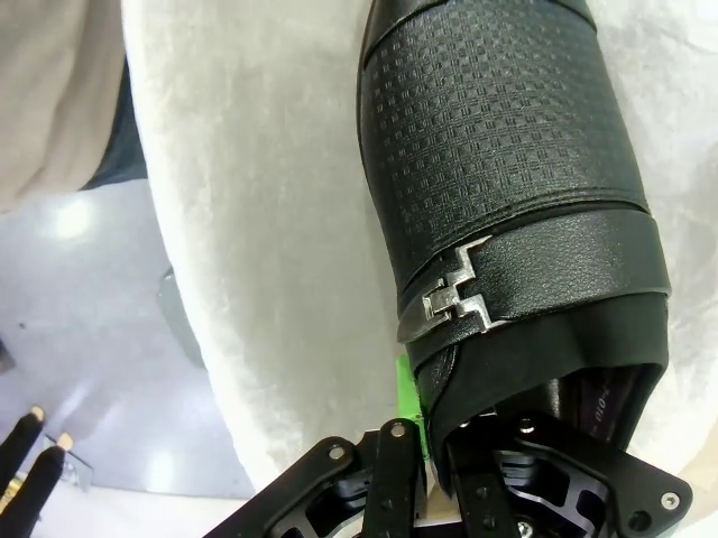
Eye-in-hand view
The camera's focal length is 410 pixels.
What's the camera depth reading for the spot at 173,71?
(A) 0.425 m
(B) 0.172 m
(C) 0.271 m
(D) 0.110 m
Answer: (D) 0.110 m
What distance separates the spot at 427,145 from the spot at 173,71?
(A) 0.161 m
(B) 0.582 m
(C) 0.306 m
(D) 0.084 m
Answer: (D) 0.084 m
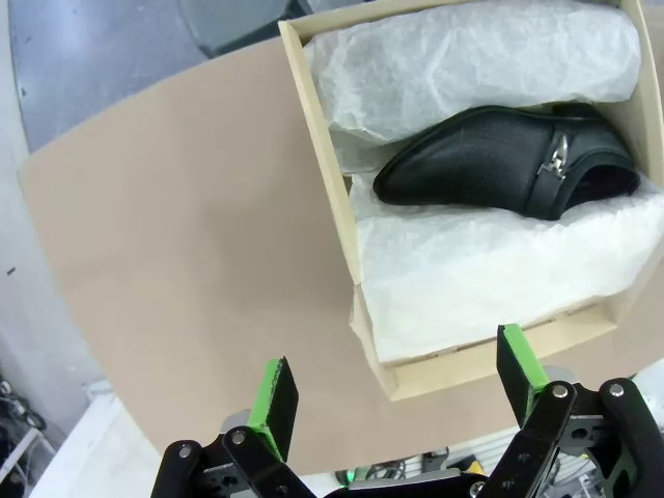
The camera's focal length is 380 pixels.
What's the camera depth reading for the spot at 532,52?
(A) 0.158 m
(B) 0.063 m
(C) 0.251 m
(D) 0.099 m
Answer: (C) 0.251 m
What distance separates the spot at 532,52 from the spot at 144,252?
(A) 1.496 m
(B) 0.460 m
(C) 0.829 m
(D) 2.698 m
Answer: (B) 0.460 m
